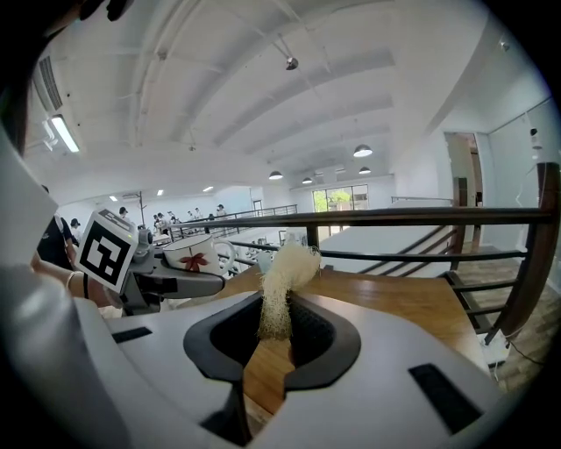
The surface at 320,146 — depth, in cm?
Roughly 403.0 centimetres from the viewpoint.

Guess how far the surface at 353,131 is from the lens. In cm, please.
Roughly 315.4 centimetres.

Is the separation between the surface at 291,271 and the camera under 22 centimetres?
Yes.

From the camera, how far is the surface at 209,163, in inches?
Its depth is about 137.6 inches.

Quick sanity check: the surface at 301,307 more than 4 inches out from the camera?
No.

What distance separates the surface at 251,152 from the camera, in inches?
Roughly 161.5 inches.

